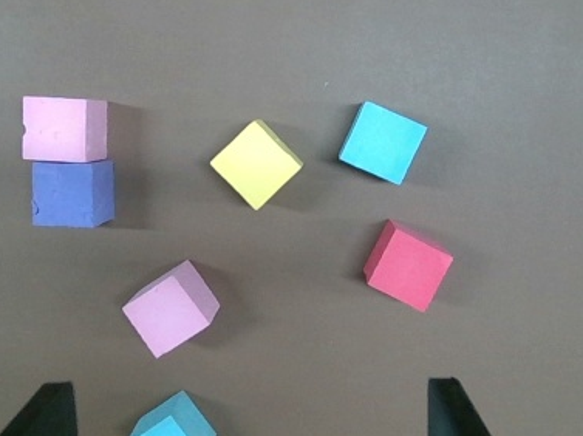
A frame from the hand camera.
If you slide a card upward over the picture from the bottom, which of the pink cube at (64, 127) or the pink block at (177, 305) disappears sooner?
The pink block
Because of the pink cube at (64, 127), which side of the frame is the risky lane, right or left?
Left
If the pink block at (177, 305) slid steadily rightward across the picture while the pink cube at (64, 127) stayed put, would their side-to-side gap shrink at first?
No
